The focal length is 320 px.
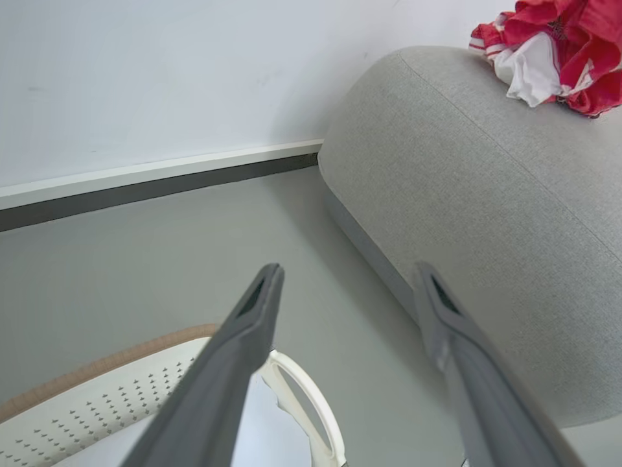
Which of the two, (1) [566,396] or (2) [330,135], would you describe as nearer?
(1) [566,396]

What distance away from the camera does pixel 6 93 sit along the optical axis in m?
0.34

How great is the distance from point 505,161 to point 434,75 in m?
0.15

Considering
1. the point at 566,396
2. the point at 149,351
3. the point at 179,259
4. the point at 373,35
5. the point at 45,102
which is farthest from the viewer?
the point at 373,35

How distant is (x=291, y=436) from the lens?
0.30 meters

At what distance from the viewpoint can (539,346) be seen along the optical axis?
33.4cm

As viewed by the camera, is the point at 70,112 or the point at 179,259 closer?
the point at 70,112

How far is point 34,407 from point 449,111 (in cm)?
48.3

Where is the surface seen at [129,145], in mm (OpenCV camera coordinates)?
(-251, -122, 465)

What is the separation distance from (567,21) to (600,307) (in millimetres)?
327

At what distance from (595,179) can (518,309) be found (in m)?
0.17

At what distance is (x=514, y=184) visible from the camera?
1.099 feet

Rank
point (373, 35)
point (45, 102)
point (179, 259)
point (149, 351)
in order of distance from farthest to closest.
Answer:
point (373, 35), point (179, 259), point (45, 102), point (149, 351)

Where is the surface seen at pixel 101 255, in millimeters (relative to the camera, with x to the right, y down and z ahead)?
(-292, 31, 464)

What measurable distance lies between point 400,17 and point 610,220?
1.560 ft

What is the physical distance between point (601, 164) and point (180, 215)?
603mm

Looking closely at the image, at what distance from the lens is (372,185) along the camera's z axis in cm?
46.6

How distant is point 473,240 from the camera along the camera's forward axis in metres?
0.36

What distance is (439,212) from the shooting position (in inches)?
15.40

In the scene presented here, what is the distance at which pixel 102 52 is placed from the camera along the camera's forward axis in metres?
0.36

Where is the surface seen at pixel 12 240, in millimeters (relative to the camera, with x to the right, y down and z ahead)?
(-395, 9, 439)

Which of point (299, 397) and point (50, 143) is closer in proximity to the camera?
point (299, 397)

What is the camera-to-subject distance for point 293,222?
0.62 m
